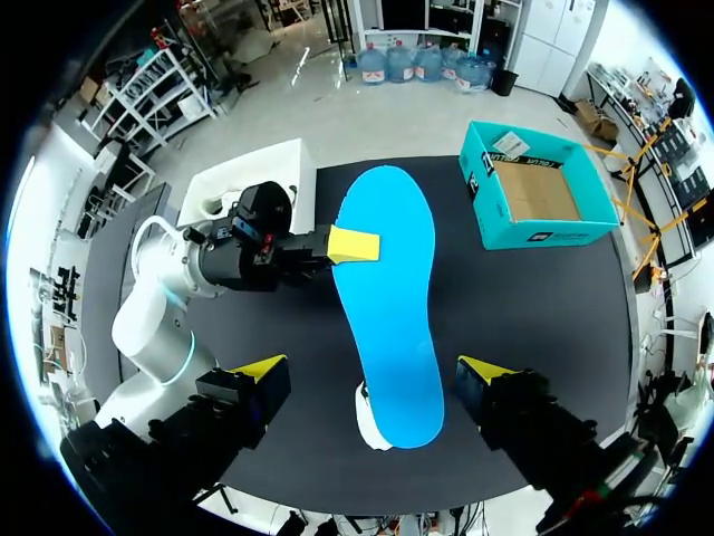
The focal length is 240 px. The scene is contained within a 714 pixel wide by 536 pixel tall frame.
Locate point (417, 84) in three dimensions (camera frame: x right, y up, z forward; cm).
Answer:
(44.8, 193.6, 177.1)

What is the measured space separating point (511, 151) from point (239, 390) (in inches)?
29.41

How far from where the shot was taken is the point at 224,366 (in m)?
0.501

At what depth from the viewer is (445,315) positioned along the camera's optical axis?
0.493 metres

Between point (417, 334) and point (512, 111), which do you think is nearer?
point (417, 334)

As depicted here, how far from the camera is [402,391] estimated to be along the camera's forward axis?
0.549 feet

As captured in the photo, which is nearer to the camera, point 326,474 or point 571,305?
point 326,474

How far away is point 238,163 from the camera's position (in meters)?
0.499

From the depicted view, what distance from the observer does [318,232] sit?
7.09 inches

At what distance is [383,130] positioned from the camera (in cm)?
161.6

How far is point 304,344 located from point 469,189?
56.6 cm

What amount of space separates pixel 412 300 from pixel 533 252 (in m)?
0.515

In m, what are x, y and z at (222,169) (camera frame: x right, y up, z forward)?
(-0.417, 0.291, 0.501)

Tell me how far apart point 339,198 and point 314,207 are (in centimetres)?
7.1

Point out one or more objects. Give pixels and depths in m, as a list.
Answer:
- shoe (365, 418): 0.404 m
- insole (391, 313): 0.178 m

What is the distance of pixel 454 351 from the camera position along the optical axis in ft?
1.551

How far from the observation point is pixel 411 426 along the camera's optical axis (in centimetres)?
16.2

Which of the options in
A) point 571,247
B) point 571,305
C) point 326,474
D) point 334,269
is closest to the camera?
point 334,269
